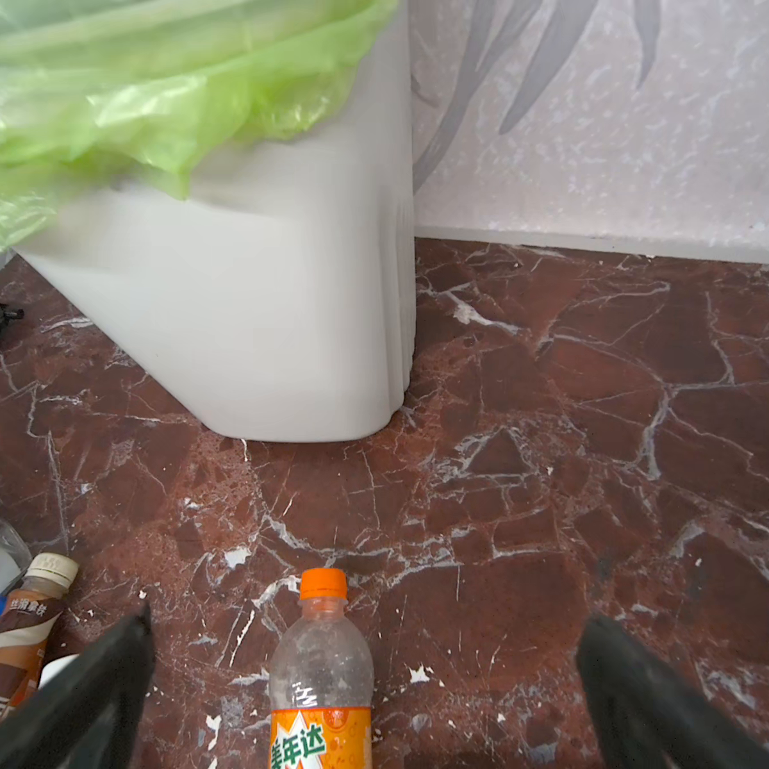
Q: What forward distance along the approach axis separates the fingertips from the orange-capped bottle seen at (320,671)? No need to be exact. Answer in a sentence.
A: The approach-axis offset between the TCP and the orange-capped bottle seen at (320,671) is 9 cm.
Q: Operator question: is the orange-capped bottle seen at (320,671) to the gripper's left in this view?
A: Yep
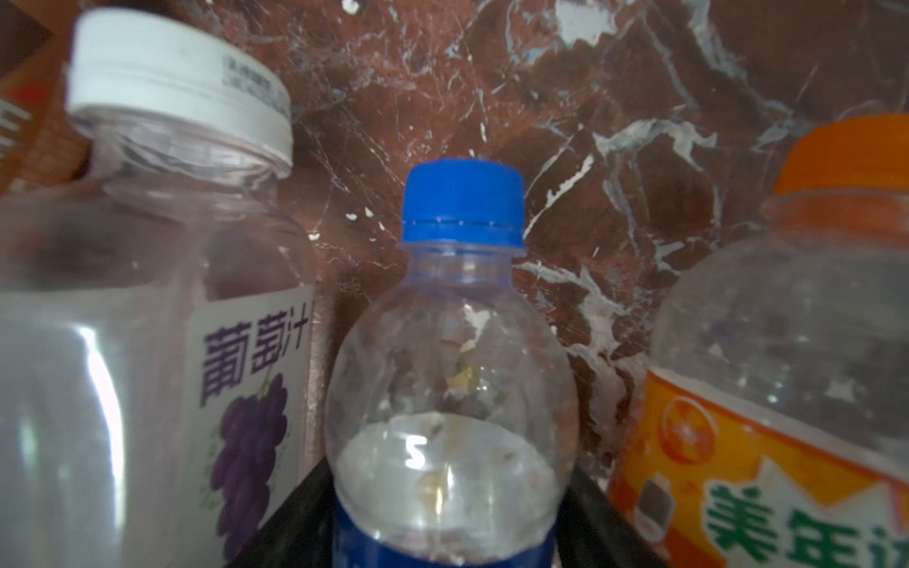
Q: What forward distance along the approach axis separates the fingertips from the grape bottle seen at (181,83)? No need to be exact. Answer in a sentence.
A: The approach-axis offset between the TCP and the grape bottle seen at (181,83) is 1 cm.
Q: Operator question: is the grape bottle seen at (181,83) to the gripper's left in this view?
A: Yep
